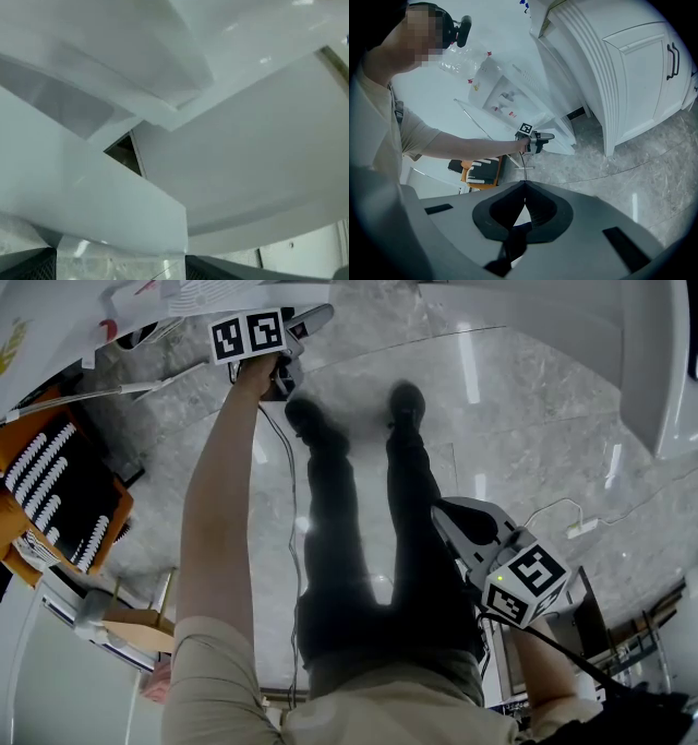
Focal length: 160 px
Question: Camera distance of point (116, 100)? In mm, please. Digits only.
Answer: 99

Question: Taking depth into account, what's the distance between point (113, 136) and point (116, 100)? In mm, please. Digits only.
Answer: 116

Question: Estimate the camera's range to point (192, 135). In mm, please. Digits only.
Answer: 409

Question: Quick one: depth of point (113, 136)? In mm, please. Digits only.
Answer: 204

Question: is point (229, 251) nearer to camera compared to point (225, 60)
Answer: no

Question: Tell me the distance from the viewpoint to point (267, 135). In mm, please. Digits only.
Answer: 329

